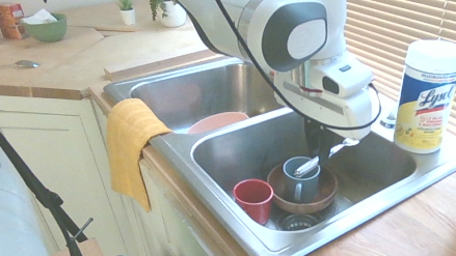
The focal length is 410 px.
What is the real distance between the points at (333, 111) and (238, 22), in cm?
20.3
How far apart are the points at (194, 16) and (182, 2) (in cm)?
2.8
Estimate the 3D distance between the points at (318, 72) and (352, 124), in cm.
9.4
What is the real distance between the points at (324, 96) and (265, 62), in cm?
15.0
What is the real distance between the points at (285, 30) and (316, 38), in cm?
5.3
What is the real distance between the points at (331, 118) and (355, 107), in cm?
6.6
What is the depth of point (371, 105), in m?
0.607
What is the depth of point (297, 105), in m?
0.701
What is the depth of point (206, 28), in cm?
55.3
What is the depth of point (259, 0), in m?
0.497
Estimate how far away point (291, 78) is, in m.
0.678
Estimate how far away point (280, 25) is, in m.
0.482
